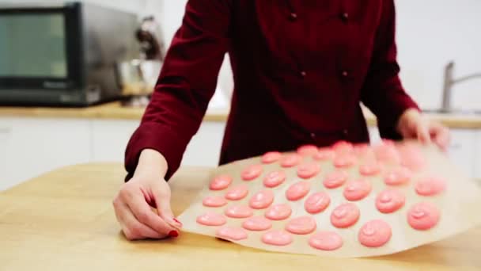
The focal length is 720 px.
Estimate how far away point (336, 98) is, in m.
1.320
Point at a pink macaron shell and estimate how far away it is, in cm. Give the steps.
Position in the image: (423, 216)
Endpoints: (407, 219), (439, 212)
Size in pixels = √((439 - 407)² + (219 - 212)²) = 33 px
Physical size ≈ 4.0 cm
Distance from the camera = focal length · physical size / size in pixels = 720 · 4.0 / 33 = 87.3 cm
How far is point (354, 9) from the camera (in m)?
1.289
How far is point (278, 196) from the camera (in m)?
0.999
